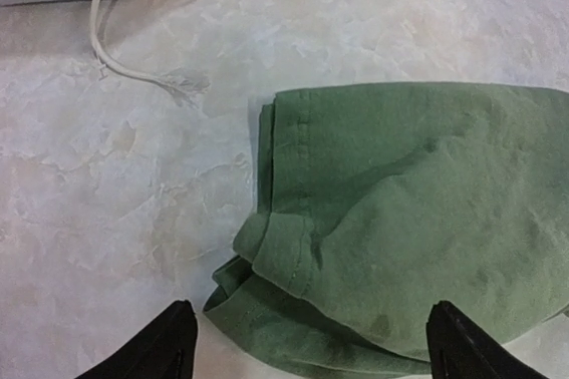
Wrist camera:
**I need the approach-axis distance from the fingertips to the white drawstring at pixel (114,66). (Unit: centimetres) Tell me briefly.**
14.8cm ahead.

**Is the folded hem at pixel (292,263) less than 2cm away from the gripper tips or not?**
No

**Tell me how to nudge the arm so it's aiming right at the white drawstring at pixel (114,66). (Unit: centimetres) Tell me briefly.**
13.7cm left and 5.1cm up in the gripper's own frame.

